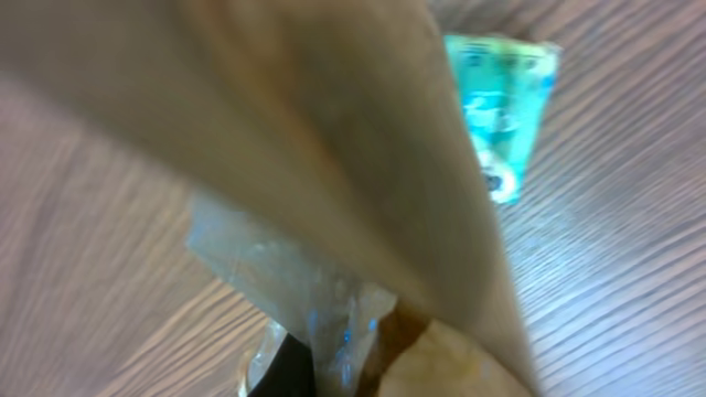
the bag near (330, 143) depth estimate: 8 inches
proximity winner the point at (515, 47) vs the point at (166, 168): The point at (515, 47)
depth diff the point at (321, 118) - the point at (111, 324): -3 inches
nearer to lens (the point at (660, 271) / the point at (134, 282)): The point at (660, 271)
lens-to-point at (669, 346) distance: 9 inches
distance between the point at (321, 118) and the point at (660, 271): 9 inches
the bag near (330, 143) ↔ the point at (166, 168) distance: 4 inches
